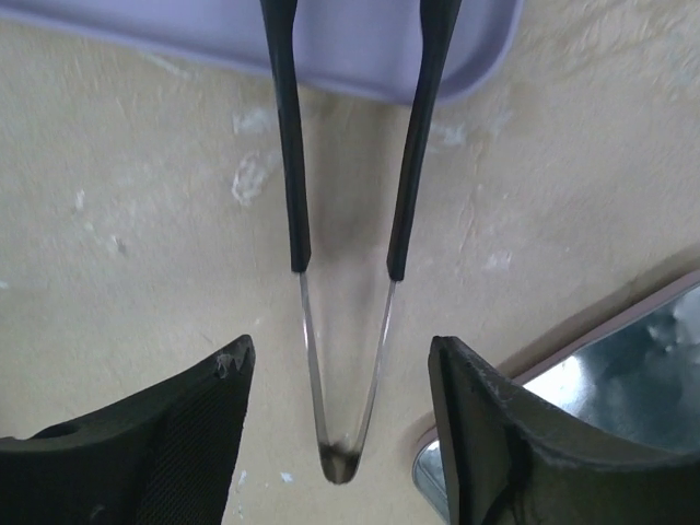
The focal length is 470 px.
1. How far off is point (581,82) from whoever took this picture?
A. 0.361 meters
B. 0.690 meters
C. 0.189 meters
C
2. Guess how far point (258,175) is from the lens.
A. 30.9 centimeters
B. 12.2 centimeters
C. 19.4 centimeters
C
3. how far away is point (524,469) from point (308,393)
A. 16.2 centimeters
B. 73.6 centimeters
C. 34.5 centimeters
A
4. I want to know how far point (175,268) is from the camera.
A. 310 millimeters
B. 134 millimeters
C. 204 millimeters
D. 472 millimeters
C
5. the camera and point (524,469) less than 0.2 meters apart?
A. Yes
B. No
A
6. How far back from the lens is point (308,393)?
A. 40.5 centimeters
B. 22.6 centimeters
B
